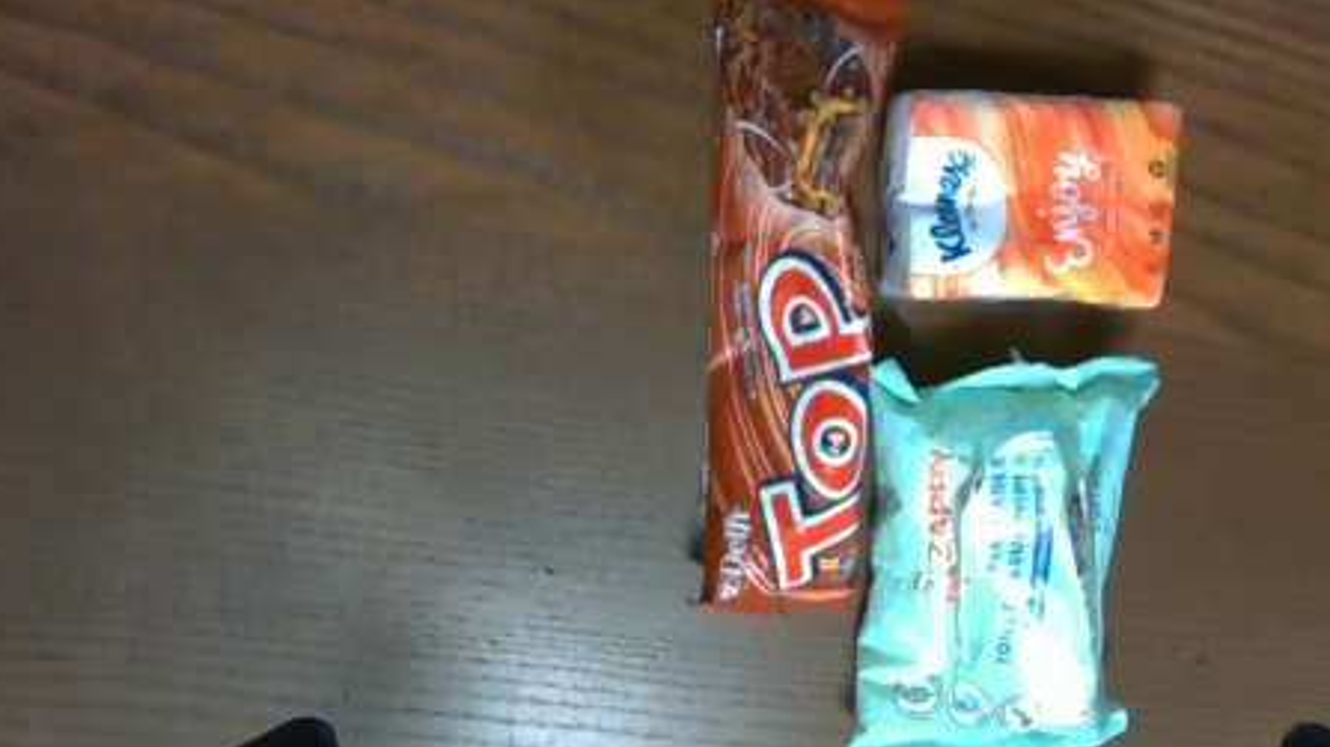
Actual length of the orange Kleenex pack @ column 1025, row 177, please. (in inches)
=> 3.0 in
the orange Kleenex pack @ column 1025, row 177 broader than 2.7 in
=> no
